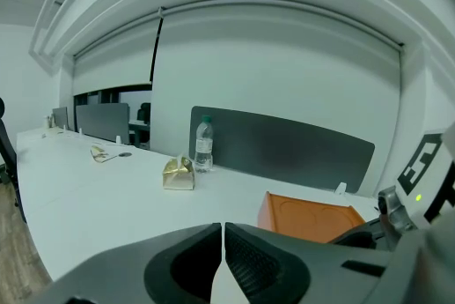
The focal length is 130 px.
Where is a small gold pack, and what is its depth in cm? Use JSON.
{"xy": [179, 174], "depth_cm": 38.0}
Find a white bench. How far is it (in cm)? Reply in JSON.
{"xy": [113, 193], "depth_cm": 31.4}
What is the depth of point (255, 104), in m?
0.702
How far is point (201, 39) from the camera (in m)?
0.670
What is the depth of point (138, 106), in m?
2.279
